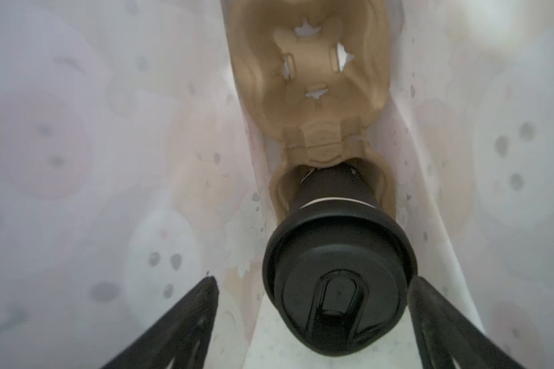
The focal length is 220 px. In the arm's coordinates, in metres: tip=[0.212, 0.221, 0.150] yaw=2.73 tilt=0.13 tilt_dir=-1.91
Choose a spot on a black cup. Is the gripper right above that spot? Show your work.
Black cup: at (341, 267)
Where the gripper would land: (312, 254)
Gap right in the picture ≈ 0.015 m
Gap up in the picture ≈ -0.008 m
Picture right, in the arm's axes = (cos(yaw), sin(yaw)) = (cos(2.73), sin(2.73)) = (-0.916, 0.400)
Picture up, in the arm's axes = (-sin(yaw), cos(yaw)) = (-0.400, -0.916)
Move = gap right · picture right + gap up · picture up = 0.015 · (-0.916, 0.400) + (-0.008) · (-0.400, -0.916) = (-0.011, 0.013) m
New position = tip + move = (0.212, 0.221) + (-0.011, 0.013) = (0.201, 0.234) m
Length of the move = √((-0.011)² + 0.013²) = 0.017 m
Lined up (within 0.02 m)? 0.017 < 0.02, so yes
